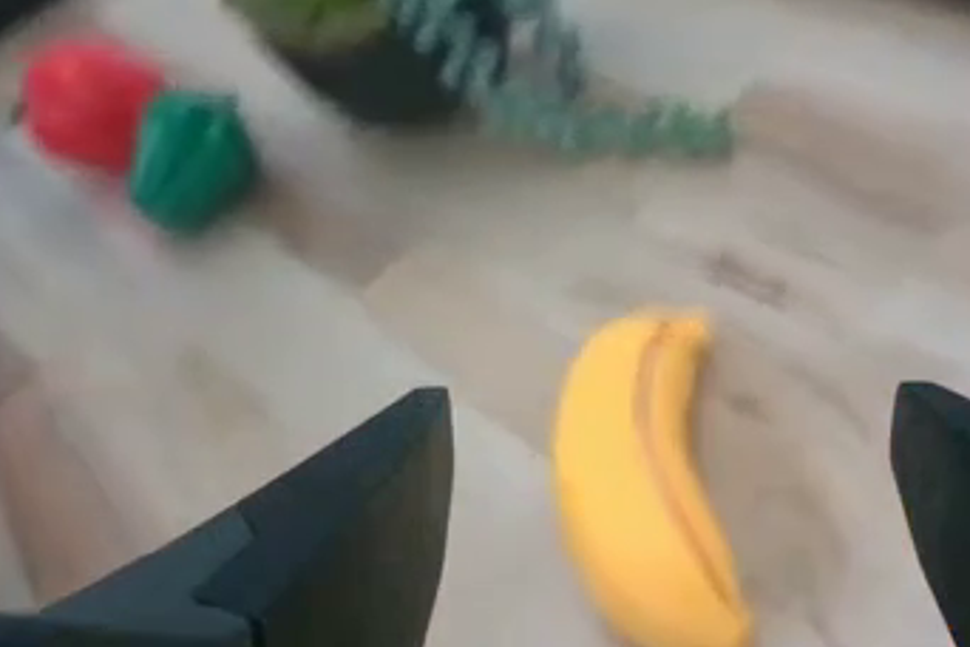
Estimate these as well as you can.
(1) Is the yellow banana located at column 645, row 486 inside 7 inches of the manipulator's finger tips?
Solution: Yes
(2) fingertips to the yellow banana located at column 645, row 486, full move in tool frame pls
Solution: Right by 0.1 inches, down by 2.7 inches, forward by 3.3 inches
